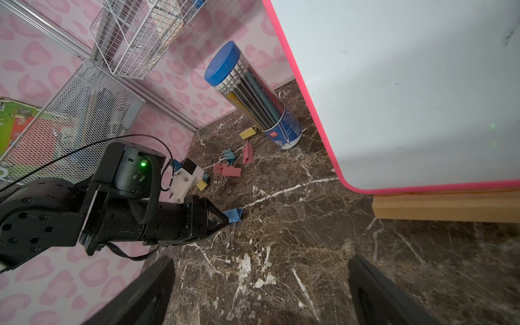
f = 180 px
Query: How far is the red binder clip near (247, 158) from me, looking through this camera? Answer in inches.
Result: about 18.1 in
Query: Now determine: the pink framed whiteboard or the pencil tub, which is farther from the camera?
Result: the pencil tub
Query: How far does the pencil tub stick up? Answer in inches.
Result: about 8.1 in
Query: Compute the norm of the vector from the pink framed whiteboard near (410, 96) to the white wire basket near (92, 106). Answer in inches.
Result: about 28.4 in
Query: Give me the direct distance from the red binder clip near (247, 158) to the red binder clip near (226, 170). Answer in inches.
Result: about 2.4 in
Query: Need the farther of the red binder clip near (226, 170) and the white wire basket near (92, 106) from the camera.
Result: the white wire basket
